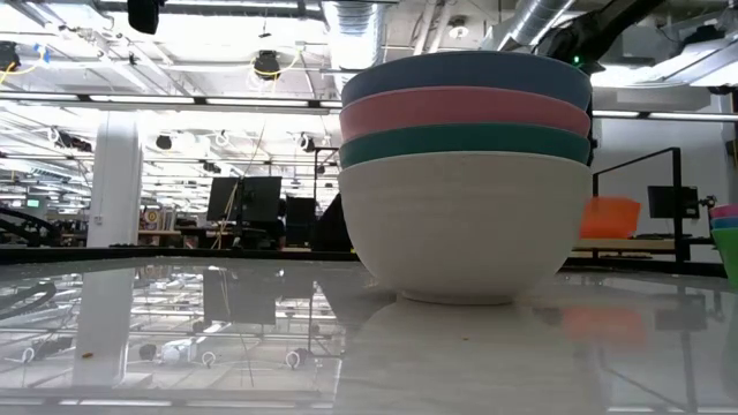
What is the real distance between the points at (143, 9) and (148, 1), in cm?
1.0
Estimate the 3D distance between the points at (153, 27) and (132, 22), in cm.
2.3
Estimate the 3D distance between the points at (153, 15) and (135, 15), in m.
0.019
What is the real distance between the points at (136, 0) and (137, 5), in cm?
0.5
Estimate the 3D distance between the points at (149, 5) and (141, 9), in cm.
1.0
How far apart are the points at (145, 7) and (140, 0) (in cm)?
0.8
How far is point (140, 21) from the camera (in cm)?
42.2
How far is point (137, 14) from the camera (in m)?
0.418
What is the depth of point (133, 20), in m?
0.423
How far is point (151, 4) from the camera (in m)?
0.416
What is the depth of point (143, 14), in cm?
41.9
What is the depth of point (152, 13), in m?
0.422
